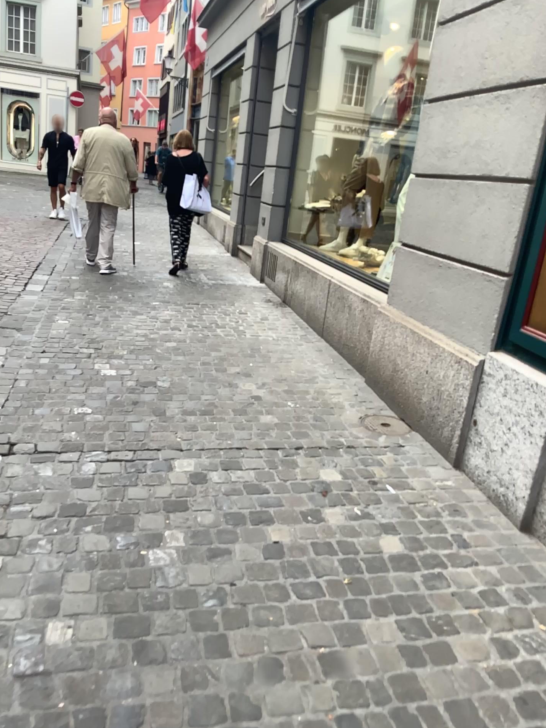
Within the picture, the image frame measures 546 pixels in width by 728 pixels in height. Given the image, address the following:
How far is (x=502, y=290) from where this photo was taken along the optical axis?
9.00 feet

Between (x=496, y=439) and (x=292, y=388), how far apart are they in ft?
4.75

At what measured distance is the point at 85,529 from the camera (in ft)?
7.27

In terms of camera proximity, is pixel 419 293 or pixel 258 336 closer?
pixel 419 293

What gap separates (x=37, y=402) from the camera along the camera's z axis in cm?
321

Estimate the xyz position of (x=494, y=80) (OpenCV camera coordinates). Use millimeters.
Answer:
(1032, -1323, 2833)

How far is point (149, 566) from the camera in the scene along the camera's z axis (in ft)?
6.75

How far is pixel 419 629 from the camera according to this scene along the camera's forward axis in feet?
6.25

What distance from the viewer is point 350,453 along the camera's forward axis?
3037 mm

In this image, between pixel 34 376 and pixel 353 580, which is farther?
pixel 34 376

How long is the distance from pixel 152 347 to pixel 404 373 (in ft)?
5.84

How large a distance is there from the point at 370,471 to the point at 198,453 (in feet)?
2.67

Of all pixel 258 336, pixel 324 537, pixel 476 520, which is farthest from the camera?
pixel 258 336

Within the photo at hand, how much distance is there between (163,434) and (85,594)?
1190mm

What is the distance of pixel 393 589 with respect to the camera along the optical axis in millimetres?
2074

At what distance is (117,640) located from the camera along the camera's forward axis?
1737 millimetres

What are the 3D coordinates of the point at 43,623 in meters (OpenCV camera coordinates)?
(-0.66, 0.75, 1.77)

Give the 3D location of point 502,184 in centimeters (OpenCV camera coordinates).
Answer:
(105, -82, 277)

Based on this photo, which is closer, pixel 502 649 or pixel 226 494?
pixel 502 649

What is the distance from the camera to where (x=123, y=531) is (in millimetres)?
2227

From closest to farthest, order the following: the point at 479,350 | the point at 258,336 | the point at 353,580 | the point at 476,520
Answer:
the point at 353,580 → the point at 476,520 → the point at 479,350 → the point at 258,336

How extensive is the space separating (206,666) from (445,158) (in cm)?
273

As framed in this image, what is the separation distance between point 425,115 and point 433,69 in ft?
0.82
